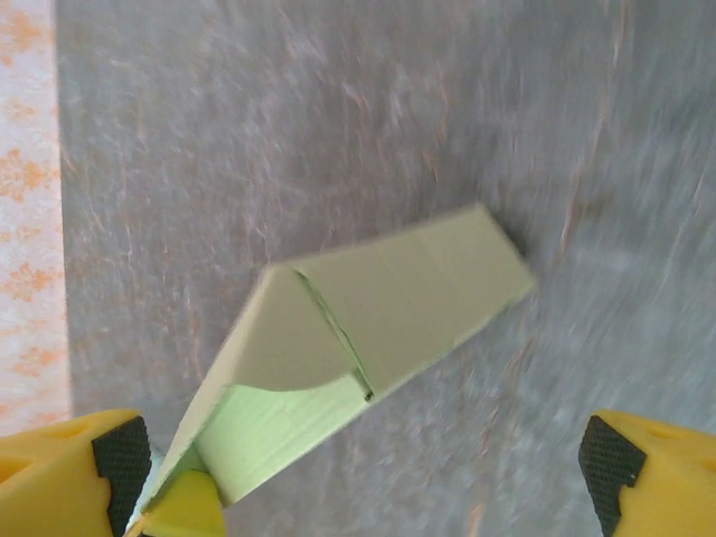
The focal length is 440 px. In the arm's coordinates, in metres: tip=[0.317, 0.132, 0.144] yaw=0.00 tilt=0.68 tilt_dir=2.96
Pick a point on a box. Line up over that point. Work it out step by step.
Box: pixel (414, 295)
Going straight down, the gripper lands at: (531, 283)
Offset right in the image: about -0.017 m
Offset up in the image: about 0.011 m, after correcting for the viewing angle (in raw pixels, the point is below the landing spot)
Image right, in the arm's axes = (cos(yaw), sin(yaw)) = (cos(0.00), sin(0.00)) = (1.000, 0.000)
Image up, in the arm's axes = (-sin(yaw), cos(yaw)) = (0.000, 1.000)
Move = offset right * image right + offset up * image up = -0.017 * (1.000, 0.000) + 0.011 * (0.000, 1.000) = (-0.017, 0.011) m
Goal = tip + move = (0.317, 0.132) + (-0.017, 0.011) = (0.300, 0.143) m
Distance to move = sqrt((-0.017)^2 + 0.011^2) = 0.02025 m
Lined up before moving (within 0.02 m)? 0.02025 >= 0.02, so no
